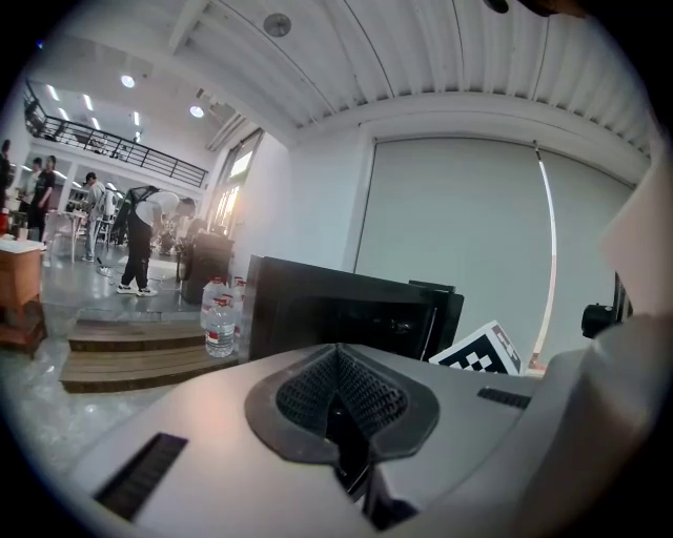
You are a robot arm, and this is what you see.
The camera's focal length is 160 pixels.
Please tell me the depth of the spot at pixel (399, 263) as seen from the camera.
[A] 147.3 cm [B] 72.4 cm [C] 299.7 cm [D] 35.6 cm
A
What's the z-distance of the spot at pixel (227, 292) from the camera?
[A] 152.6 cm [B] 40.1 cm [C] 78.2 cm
A
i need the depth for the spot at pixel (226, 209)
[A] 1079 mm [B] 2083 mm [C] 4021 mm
C
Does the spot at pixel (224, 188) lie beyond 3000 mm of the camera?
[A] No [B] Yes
B
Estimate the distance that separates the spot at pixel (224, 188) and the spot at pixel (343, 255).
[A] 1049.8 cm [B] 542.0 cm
B
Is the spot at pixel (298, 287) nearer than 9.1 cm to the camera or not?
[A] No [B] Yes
A
